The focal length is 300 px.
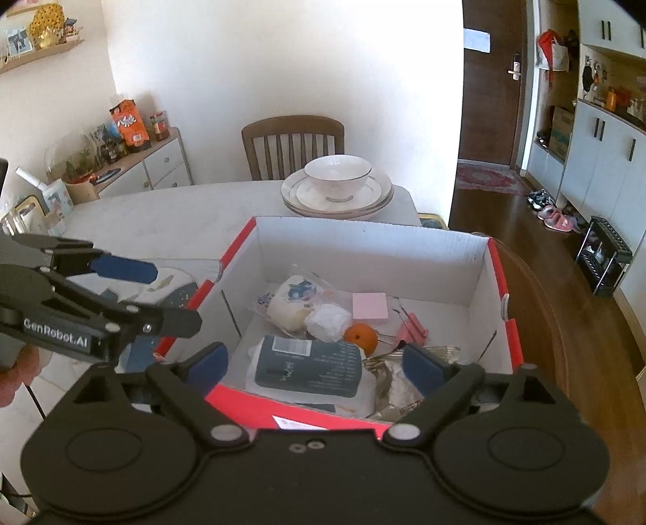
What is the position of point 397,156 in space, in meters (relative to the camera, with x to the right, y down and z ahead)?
(0.348, -0.524, 1.206)

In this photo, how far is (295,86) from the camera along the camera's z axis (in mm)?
1064

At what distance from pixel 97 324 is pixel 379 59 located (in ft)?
4.098

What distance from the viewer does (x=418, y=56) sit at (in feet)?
2.932

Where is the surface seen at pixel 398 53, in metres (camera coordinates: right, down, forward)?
(0.315, -0.867, 0.903)

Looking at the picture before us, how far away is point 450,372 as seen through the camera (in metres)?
0.090

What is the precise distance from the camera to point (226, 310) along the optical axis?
0.309 metres

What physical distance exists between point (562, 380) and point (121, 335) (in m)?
0.371

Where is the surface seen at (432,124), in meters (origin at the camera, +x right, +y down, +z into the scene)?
(0.484, -0.635, 1.082)

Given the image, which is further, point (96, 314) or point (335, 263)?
point (335, 263)

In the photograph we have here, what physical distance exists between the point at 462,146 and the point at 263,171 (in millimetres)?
2190

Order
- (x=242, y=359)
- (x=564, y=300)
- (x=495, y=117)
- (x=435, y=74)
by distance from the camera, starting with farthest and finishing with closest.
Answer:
(x=495, y=117), (x=564, y=300), (x=435, y=74), (x=242, y=359)

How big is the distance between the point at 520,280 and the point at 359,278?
0.745 feet

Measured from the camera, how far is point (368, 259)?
0.351m

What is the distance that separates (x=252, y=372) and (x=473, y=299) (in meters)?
0.268

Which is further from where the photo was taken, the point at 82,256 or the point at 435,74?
the point at 435,74

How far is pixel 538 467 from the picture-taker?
0.037 m

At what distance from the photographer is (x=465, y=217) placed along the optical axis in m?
1.907

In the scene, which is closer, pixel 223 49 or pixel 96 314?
pixel 96 314

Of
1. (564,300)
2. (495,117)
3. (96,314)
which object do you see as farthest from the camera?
(495,117)

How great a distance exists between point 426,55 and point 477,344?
44.88 inches

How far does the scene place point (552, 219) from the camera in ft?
5.677

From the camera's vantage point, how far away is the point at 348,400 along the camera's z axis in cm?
24.3
